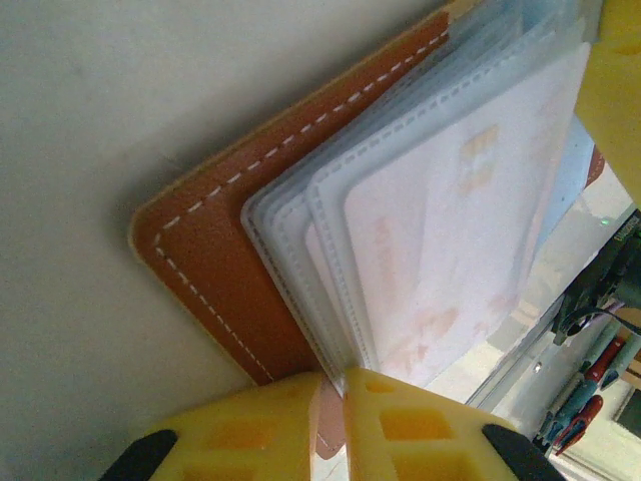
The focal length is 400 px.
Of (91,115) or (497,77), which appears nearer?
(91,115)

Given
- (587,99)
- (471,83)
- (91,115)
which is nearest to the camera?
(91,115)

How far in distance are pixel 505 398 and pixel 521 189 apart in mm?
266

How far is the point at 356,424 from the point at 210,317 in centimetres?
3.0

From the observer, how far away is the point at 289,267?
6.2 centimetres

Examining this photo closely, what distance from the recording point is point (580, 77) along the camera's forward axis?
0.083 m

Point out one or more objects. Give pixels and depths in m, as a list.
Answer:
- card holder (215, 271): 0.060 m

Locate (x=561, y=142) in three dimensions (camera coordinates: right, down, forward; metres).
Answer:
(0.057, -0.023, 0.092)

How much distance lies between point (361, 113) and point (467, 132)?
0.019m

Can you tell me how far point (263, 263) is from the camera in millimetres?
63

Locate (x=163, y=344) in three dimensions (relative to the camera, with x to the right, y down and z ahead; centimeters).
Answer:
(-2.5, 1.6, 6.2)

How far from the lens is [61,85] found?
0.129 feet

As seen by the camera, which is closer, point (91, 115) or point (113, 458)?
point (91, 115)

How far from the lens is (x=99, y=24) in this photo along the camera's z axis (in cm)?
3.9

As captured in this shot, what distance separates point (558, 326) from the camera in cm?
31.6

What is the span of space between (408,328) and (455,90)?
54mm

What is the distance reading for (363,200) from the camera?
6.0cm

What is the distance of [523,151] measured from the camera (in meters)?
0.082
